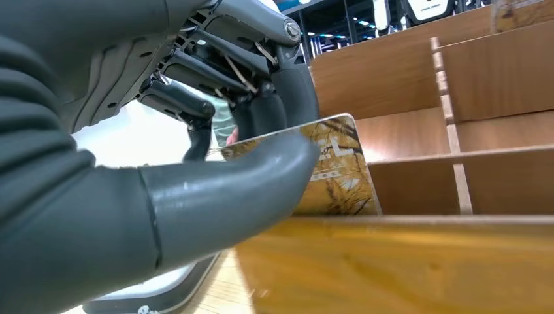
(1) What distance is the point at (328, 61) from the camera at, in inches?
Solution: The point at (328, 61) sits about 9.5 in away.
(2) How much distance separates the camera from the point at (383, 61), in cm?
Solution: Maybe 22.6 cm.
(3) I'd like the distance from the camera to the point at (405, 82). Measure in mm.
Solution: 225 mm or so.
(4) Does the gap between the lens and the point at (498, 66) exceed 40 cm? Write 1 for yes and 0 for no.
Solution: 0
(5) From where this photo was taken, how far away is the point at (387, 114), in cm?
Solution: Maybe 24.2 cm.
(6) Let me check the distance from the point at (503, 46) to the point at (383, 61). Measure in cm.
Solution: 7.8 cm
